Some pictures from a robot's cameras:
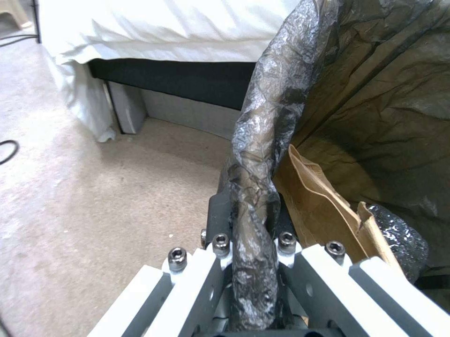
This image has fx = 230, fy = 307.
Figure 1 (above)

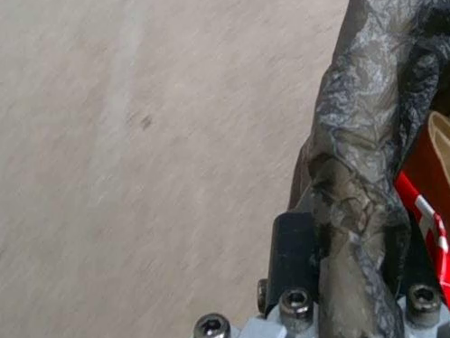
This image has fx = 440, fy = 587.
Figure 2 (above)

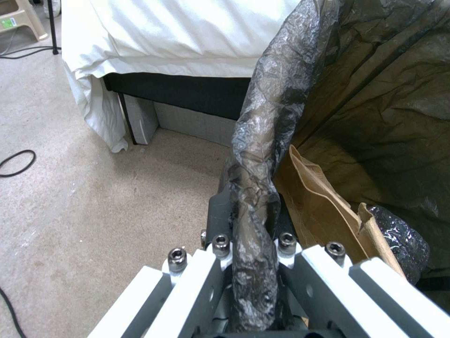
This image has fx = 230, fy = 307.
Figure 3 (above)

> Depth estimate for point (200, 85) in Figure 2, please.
Its depth is about 83.8 centimeters.
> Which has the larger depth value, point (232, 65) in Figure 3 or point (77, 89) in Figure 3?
Point (77, 89) in Figure 3 is the more distant one.
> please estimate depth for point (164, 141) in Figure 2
It's 78.1 centimeters away.
